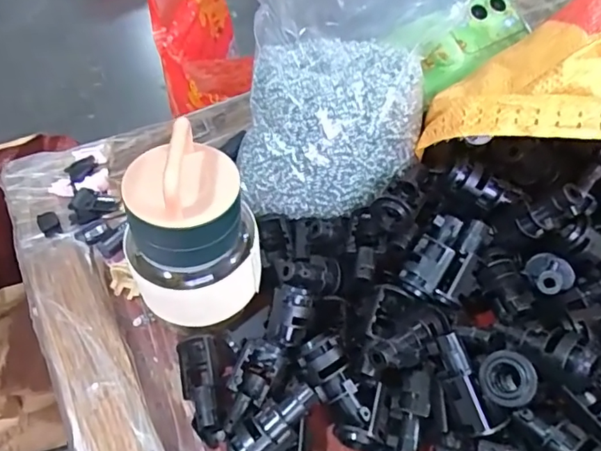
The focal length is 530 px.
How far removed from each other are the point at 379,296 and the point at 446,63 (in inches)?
8.63

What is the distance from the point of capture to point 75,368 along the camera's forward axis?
306 mm

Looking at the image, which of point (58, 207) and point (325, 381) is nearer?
point (325, 381)

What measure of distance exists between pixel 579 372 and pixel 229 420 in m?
0.182

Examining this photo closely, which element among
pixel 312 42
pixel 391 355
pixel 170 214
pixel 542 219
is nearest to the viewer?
pixel 170 214

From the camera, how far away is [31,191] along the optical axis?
386 mm

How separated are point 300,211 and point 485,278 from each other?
122 millimetres

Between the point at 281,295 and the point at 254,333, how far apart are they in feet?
0.093

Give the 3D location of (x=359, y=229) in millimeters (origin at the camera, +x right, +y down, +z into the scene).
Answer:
(39, 3, 350)

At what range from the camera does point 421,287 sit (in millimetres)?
312

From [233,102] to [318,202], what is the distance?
127 mm

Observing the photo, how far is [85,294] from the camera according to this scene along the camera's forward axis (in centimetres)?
33.4

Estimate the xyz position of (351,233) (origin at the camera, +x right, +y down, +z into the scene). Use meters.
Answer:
(0.033, 0.005, 0.341)

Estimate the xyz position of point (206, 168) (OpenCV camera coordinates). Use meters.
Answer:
(-0.050, -0.030, 0.277)

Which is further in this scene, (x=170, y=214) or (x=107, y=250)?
(x=107, y=250)

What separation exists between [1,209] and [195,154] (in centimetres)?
57.6

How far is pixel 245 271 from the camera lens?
30.0cm

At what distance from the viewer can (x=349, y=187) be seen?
0.341 meters

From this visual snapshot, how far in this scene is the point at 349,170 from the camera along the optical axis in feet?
1.094

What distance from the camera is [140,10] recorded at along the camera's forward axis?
185.9 cm

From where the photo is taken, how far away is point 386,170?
1.126 ft

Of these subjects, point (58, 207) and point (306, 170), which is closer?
point (306, 170)

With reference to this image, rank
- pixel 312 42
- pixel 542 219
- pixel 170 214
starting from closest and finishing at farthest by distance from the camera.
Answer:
1. pixel 170 214
2. pixel 542 219
3. pixel 312 42
